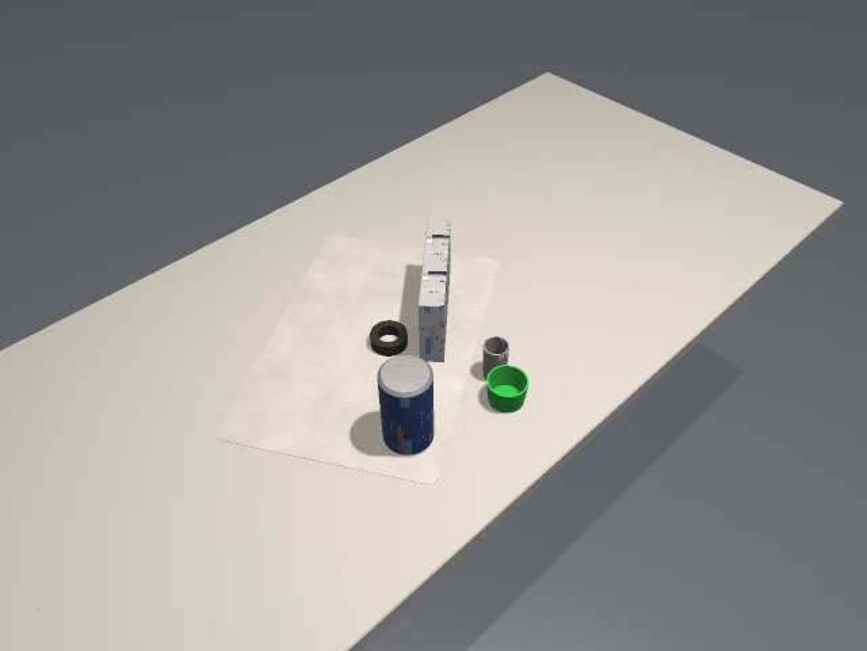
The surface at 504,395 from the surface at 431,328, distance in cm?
13 centimetres
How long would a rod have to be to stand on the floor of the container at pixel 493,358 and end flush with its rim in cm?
5 centimetres
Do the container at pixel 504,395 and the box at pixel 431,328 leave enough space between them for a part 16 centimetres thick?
no
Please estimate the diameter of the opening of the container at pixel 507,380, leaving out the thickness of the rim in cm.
5 centimetres
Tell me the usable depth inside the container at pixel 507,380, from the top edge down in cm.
4 centimetres
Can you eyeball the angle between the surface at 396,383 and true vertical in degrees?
89 deg
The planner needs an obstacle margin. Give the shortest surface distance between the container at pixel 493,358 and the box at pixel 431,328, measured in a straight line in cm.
6 centimetres
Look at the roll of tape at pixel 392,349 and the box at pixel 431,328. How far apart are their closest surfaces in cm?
2 centimetres
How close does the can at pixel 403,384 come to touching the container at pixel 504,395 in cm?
8 centimetres
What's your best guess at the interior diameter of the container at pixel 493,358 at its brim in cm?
3 centimetres
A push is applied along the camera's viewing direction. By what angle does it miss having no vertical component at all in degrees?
45 deg
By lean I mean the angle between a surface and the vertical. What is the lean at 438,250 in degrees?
90 deg
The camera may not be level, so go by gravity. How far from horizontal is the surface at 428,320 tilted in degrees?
90 deg
